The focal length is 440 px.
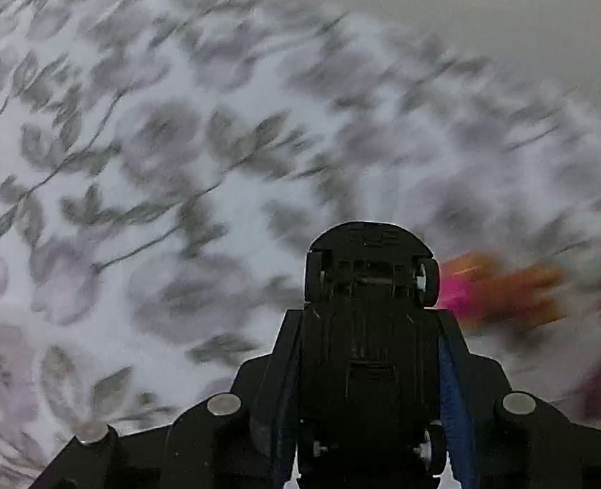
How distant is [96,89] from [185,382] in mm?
234

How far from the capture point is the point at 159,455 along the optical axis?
0.075 metres

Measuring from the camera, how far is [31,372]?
215mm

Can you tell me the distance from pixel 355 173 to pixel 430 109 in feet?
0.296

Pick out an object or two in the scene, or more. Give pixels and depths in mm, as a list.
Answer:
- black toy car (368, 363): 98 mm
- floral bedspread (10, 184): 268 mm

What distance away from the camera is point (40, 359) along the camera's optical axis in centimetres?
21.9

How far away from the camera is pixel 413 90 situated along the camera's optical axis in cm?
32.1

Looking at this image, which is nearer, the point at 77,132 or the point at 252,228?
the point at 252,228

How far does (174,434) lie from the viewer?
7.5 cm

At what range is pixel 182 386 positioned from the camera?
0.725ft

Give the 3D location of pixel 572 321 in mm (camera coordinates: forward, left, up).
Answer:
(243, -173, -53)

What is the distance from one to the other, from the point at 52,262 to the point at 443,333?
0.240m

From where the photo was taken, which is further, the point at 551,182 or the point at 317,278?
the point at 551,182

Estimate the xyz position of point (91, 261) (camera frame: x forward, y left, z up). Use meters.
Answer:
(0.248, 0.129, -0.012)

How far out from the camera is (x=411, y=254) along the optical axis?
113 mm

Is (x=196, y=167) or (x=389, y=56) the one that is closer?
(x=196, y=167)

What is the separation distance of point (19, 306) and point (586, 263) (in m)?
0.375

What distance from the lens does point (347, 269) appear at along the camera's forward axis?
0.113m
